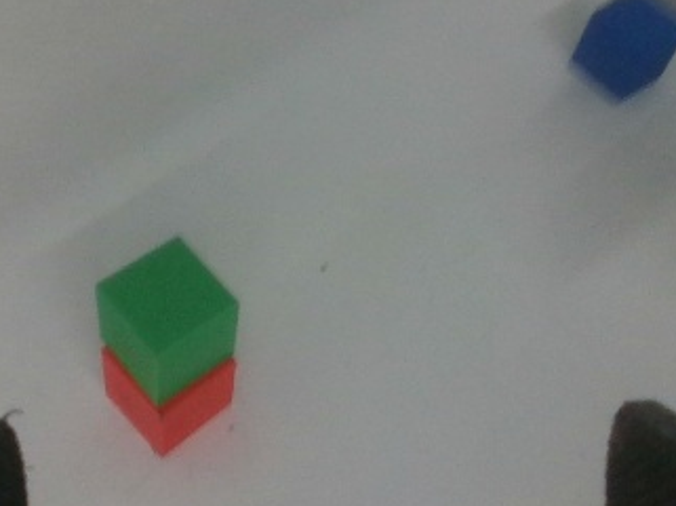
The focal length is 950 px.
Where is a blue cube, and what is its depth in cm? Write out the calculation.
Pixel: (628, 41)
Edges: (597, 11), (661, 75)
Size in pixels = √((661 - 597)² + (75 - 11)²) = 91 px
Physical size ≈ 6.7 cm
Distance = focal length × physical size / size in pixels = 950 × 6.7 / 91 = 69.9 cm
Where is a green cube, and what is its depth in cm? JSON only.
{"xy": [167, 304], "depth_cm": 43.6}
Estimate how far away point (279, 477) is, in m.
0.515
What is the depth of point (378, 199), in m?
0.632
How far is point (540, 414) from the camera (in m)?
0.550
